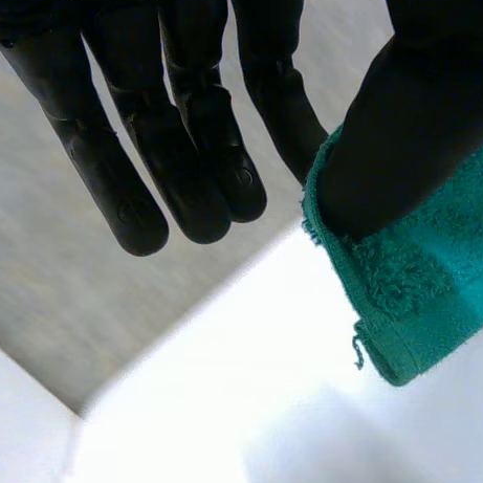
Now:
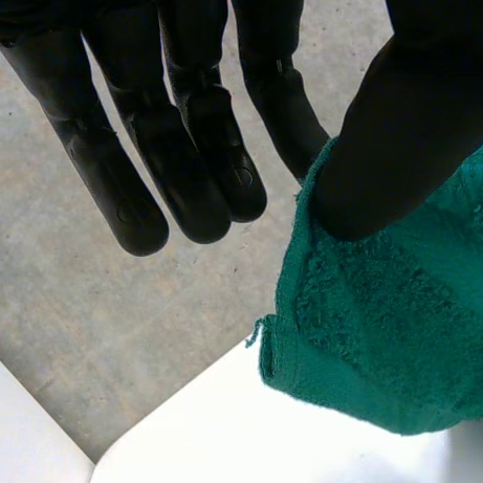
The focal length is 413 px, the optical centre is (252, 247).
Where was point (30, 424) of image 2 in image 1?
[14, 385]
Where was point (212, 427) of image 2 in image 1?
[193, 374]
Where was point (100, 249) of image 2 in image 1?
[68, 213]
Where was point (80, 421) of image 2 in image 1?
[61, 379]
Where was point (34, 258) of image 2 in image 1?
[0, 224]
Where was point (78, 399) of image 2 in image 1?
[57, 359]
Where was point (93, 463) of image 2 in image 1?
[76, 415]
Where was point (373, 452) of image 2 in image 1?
[341, 381]
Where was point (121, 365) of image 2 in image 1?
[97, 324]
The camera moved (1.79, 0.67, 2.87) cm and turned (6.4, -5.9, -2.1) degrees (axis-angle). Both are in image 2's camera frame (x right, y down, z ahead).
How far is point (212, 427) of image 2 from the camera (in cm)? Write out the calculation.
Same point in image 1: (193, 374)
Lens distortion: small
Without the rotation = (193, 374) rotated by (-6.4, 5.9, 2.1) degrees = (229, 423)
Disparity in x = 229 − 212 = 17 px
Pixels from centre = 229 − 252 = -23 px
Depth = (focal length × move right − pixels from centre × move ahead) / disparity = (413 × 1.79 − (-23) × 2.87) / 17 = (739.27 − (-66.01)) / 17 = 805.28 / 17 = 47.4 cm
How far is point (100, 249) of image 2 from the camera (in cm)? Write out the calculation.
Same point in image 1: (68, 213)
Lens distortion: small
Without the rotation = (68, 213) rotated by (-6.4, 5.9, 2.1) degrees = (118, 254)
Disparity in x = 118 − 100 = 18 px
Pixels from centre = 118 − 252 = -134 px
Depth = (focal length × move right − pixels from centre × move ahead) / disparity = (413 × 1.79 − (-134) × 2.87) / 18 = (739.27 − (-384.58)) / 18 = 1123.85 / 18 = 62.4 cm
